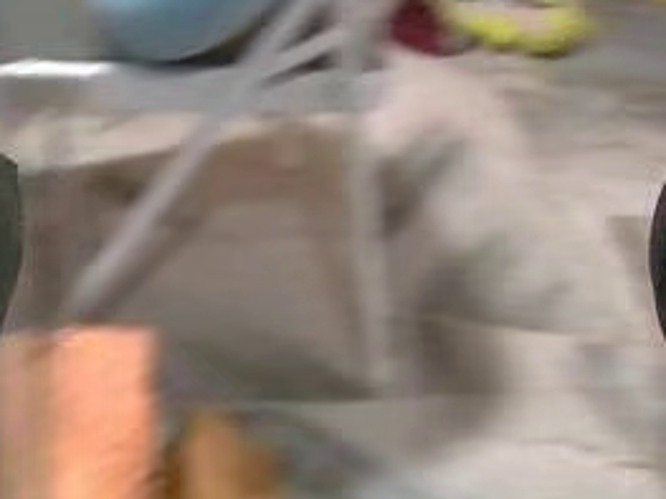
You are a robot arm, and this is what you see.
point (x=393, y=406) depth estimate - 43.7 in.
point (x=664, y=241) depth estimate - 4.3 in.
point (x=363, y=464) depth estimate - 41.2 in.
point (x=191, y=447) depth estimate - 37.1 in.
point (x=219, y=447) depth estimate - 38.2 in.
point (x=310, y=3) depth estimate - 31.6 in.
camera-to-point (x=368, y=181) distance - 36.6 in.
